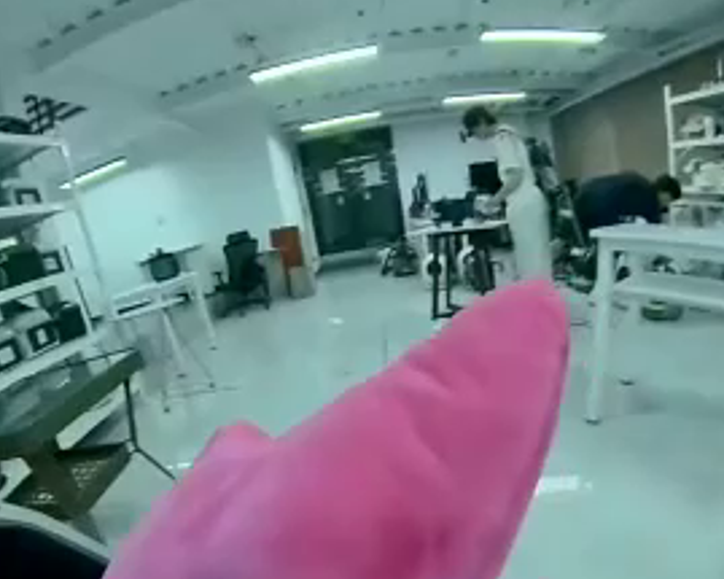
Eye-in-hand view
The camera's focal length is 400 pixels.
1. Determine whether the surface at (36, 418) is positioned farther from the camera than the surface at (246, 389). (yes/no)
No.
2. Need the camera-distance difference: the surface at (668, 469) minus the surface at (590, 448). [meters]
About -0.20 m.
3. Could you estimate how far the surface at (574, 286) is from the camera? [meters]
About 3.81 m.
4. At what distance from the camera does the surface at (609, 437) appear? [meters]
About 1.43 m.
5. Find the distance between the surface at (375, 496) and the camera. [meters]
About 0.09 m.
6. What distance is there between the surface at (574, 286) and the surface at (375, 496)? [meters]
About 4.23 m.
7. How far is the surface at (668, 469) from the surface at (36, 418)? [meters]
About 1.98 m.
